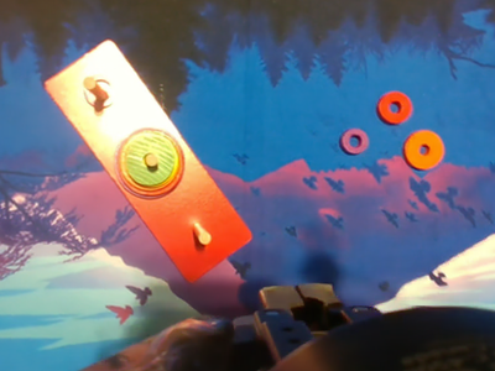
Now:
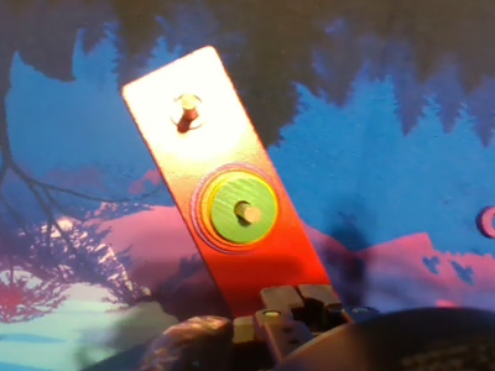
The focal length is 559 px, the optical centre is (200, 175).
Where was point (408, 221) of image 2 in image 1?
[288, 152]
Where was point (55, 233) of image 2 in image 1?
[12, 207]
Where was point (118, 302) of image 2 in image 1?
[72, 253]
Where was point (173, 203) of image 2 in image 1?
[102, 168]
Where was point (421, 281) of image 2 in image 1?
[305, 197]
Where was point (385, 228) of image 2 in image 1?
[270, 159]
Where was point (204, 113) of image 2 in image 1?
[113, 93]
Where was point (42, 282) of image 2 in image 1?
[9, 247]
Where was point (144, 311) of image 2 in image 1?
[94, 256]
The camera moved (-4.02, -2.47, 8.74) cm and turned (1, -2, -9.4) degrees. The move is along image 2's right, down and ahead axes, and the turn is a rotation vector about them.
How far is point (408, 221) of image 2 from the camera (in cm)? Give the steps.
Same point in image 1: (288, 152)
Lens distortion: small
With the camera's turn undone = (288, 152) rotated by (-1, 2, 9.4) degrees = (310, 178)
Disparity in x = 310 - 408 = -98 px
Pixels from centre = 310 - 200 = 110 px
Depth = (focal length * move right - pixels from centre * move ahead) / disparity = (559 * (-4.02) - 110 * 8.74) / (-98) = (-2247.18 - 961.4) / (-98) = -3208.58 / (-98) = 32.7 cm
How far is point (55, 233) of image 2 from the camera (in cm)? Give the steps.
Same point in image 1: (12, 207)
Lens distortion: small
With the camera's turn undone = (12, 207) rotated by (-1, 2, 9.4) degrees = (30, 187)
Disparity in y = 187 - 233 = -46 px
Pixels from centre = 187 - 175 = 12 px
Depth = (focal length * move down - pixels from centre * move ahead) / disparity = (559 * (-2.47) - 12 * 8.74) / (-46) = (-1380.73 - 104.88) / (-46) = -1485.61 / (-46) = 32.3 cm
